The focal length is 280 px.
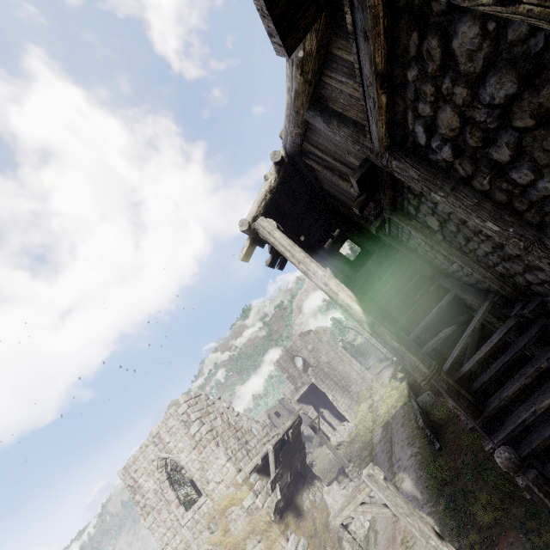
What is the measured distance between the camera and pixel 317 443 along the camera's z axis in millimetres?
38844

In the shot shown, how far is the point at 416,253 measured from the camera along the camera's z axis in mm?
7500

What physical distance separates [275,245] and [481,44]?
5.45 m

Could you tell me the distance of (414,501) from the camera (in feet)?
39.8

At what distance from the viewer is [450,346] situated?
43.2ft

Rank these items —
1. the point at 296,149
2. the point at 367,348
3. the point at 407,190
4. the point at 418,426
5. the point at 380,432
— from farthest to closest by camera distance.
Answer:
the point at 367,348
the point at 380,432
the point at 418,426
the point at 296,149
the point at 407,190

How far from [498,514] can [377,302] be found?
7343mm

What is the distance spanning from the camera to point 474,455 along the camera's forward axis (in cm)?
1127

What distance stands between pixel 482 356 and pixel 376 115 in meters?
4.95

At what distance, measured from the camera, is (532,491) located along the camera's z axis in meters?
3.37

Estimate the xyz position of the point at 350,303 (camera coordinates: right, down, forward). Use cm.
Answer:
(160, 61, 587)

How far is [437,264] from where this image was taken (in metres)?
6.89

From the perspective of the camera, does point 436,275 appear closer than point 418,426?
Yes

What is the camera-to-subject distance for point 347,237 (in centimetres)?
1273

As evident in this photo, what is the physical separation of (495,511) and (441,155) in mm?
11481

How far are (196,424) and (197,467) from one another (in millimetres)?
2048

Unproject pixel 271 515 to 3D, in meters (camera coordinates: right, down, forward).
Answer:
(-0.17, 10.79, 12.35)

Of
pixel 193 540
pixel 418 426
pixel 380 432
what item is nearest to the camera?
pixel 193 540

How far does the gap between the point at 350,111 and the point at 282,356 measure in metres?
37.3

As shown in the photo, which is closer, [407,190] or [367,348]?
[407,190]

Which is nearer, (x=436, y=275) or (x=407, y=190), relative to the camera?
(x=407, y=190)

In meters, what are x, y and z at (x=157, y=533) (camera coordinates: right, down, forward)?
(-6.07, 13.37, 14.23)

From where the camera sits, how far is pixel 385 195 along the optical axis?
473 cm
